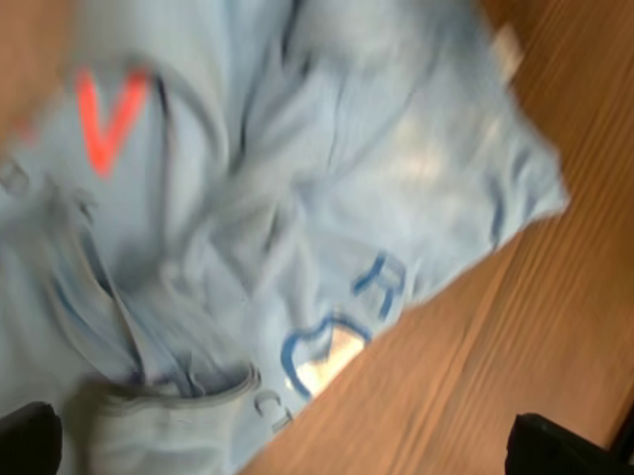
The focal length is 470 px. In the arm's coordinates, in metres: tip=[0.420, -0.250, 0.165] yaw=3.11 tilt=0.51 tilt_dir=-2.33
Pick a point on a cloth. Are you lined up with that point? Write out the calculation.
Cloth: pixel (154, 283)
Where the gripper would land: (178, 308)
Gap right in the image ~ -0.011 m
Gap up in the image ~ 0.013 m
Image right, in the arm's axes = (cos(yaw), sin(yaw)) = (cos(3.11), sin(3.11)) = (-1.000, 0.032)
Image up, in the arm's axes = (-sin(yaw), cos(yaw)) = (-0.032, -1.000)
Move = gap right * image right + gap up * image up = -0.011 * (-1.000, 0.032) + 0.013 * (-0.032, -1.000) = (0.011, -0.013) m
Target = tip + move = (0.420, -0.250) + (0.011, -0.013) = (0.431, -0.263) m
Distance to move = sqrt(0.011**2 + (-0.013)**2) = 0.017 m
Lined up (within 0.02 m)? 0.017 < 0.02, so yes
